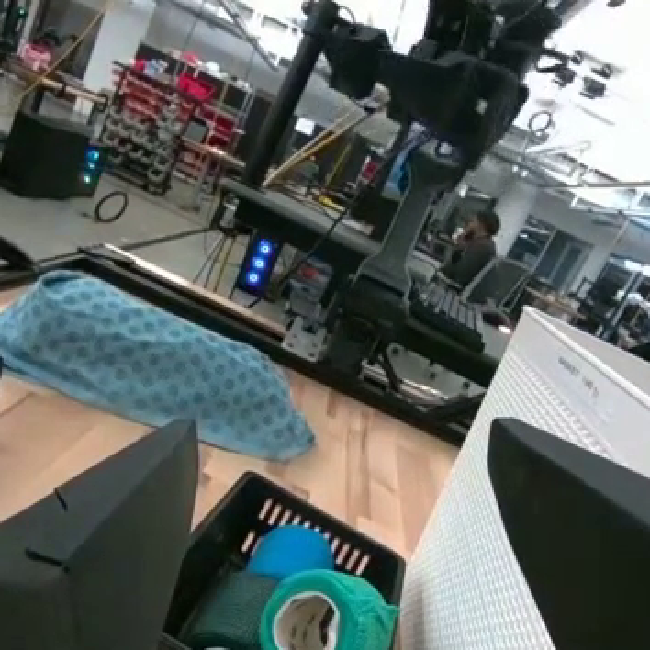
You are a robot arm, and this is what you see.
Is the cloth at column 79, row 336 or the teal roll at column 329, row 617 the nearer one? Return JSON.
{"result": "teal roll"}
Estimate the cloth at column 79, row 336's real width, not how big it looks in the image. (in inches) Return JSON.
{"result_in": 4}
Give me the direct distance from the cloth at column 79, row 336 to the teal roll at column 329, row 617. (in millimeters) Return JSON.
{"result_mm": 308}
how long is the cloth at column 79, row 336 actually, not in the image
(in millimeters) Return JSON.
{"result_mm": 287}
